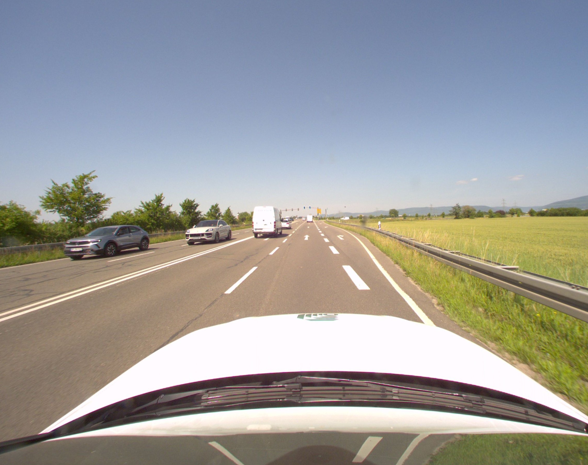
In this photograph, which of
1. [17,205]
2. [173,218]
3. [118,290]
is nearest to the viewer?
[118,290]

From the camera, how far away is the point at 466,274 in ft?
16.6

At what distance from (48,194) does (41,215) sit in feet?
18.8

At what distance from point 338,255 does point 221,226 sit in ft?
37.8

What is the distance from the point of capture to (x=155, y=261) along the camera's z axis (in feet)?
34.2

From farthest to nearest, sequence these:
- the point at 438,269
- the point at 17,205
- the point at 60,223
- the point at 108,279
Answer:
the point at 60,223 → the point at 17,205 → the point at 108,279 → the point at 438,269

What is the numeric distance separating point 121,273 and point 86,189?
19398mm

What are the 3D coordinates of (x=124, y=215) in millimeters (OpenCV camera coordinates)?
(-17162, -1732, 27232)

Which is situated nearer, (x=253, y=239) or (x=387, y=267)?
(x=387, y=267)

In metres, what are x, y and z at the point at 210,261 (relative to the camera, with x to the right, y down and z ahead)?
(-3.01, 1.03, 9.64)

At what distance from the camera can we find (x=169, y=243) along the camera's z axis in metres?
20.3

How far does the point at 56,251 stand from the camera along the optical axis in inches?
557

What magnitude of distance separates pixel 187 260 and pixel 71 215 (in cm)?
1849

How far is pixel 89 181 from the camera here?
23101mm

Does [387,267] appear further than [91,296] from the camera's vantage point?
Yes

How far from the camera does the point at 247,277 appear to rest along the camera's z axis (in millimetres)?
6801

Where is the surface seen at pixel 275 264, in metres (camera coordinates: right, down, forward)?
(-0.58, 1.06, 8.75)

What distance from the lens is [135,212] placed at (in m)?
29.5

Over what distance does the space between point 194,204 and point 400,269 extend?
40836 mm

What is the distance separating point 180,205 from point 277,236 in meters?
26.2

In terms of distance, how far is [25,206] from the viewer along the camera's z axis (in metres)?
16.0

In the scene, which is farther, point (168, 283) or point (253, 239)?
point (253, 239)

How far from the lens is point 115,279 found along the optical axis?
7.08 m
